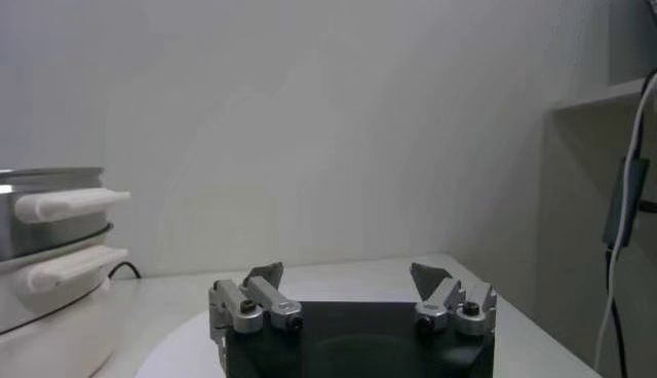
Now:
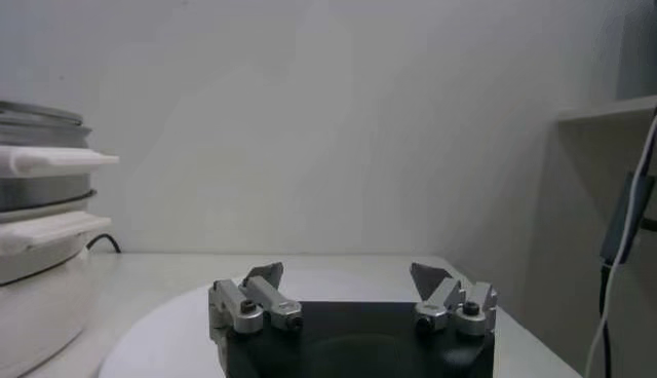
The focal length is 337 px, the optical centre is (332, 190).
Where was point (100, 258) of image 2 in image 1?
[121, 285]
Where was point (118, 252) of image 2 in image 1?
[138, 277]
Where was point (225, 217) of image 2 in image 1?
[236, 235]
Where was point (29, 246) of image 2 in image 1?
[57, 282]
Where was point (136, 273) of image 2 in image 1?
[156, 297]
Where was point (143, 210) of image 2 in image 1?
[158, 235]
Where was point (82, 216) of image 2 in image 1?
[102, 249]
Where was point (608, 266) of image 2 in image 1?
[610, 250]
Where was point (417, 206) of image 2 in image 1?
[420, 208]
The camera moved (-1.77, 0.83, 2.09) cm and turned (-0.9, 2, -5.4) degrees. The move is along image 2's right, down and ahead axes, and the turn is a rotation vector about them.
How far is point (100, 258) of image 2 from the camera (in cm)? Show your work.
Match in image 1: (121, 285)
Lens distortion: small
With the camera's turn undone = (121, 285) rotated by (0.9, -2, 5.4) degrees = (97, 260)
Shift in x = 97 − 100 = -3 px, too small to triangulate
Depth ≈ 61.1 cm
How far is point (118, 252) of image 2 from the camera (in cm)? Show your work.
Match in image 1: (138, 277)
Lens distortion: small
With the camera's turn undone = (138, 277) rotated by (0.9, -2, 5.4) degrees = (115, 254)
Shift in x = 115 − 118 = -3 px, too small to triangulate
Depth ≈ 64.3 cm
